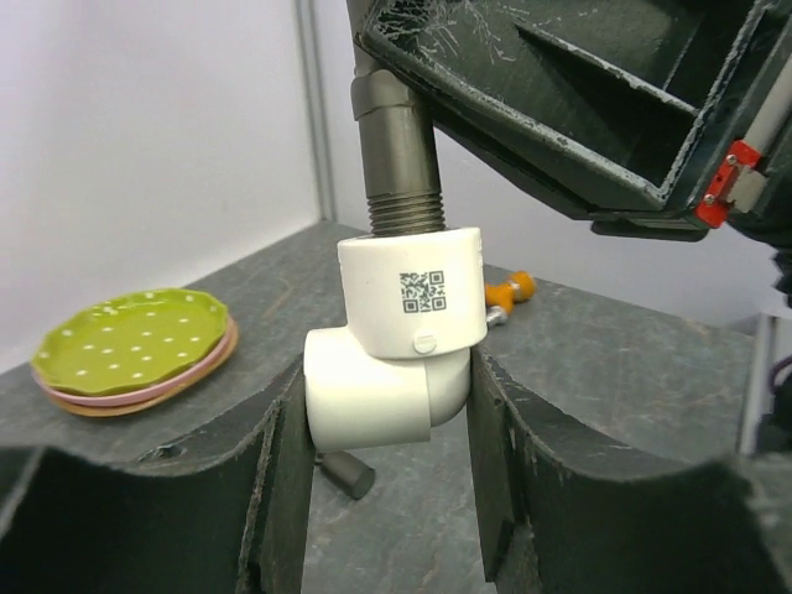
Query: How wide should I open the fingers to get around the white elbow fitting at (389, 374)? Reply in plain English.
Result: The real-world width of the white elbow fitting at (389, 374) is close to 0.047 metres.
Query: Can you tell how far the white elbow fitting at (389, 374) is from the camera? Reply in plain English.
Result: From the viewpoint of this photo, the white elbow fitting at (389, 374) is 0.124 metres away.
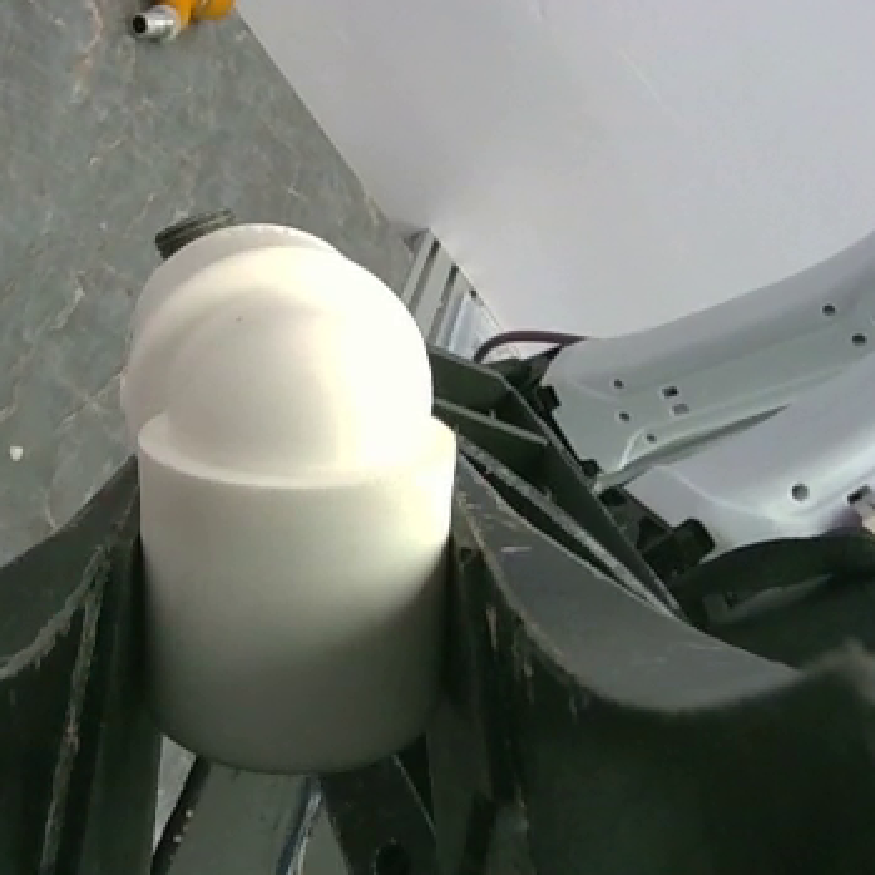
Query: Can you tell how far the white elbow fitting at (292, 450) is from the camera? Reply in plain English.
Result: From the viewpoint of this photo, the white elbow fitting at (292, 450) is 0.102 metres away.
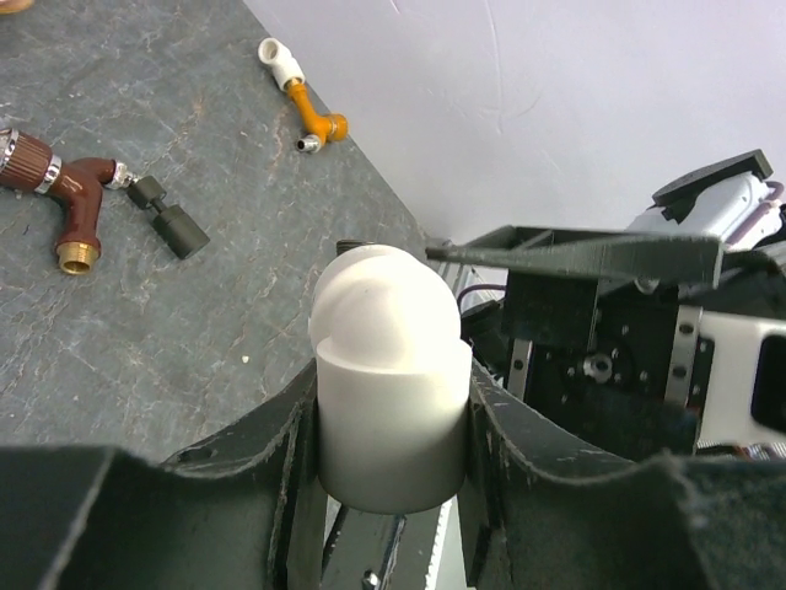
Query: Can you tell how far the reddish-brown tap is from the camera? Reply in plain English.
Result: From the viewpoint of this photo, the reddish-brown tap is 0.317 metres away.
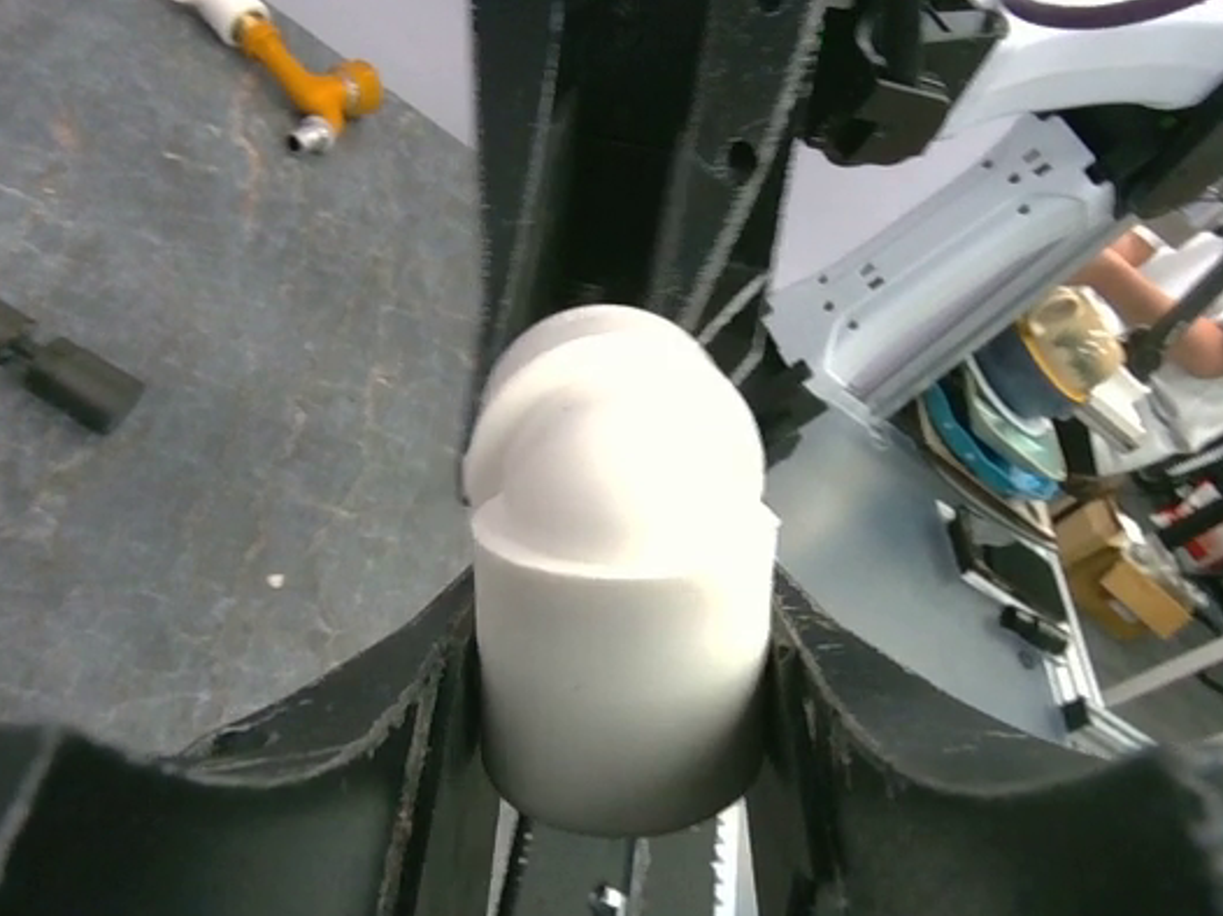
Query: Can you tell how far the white elbow fitting at (624, 526) is from the camera? Reply in plain English.
Result: From the viewpoint of this photo, the white elbow fitting at (624, 526) is 0.098 metres away.
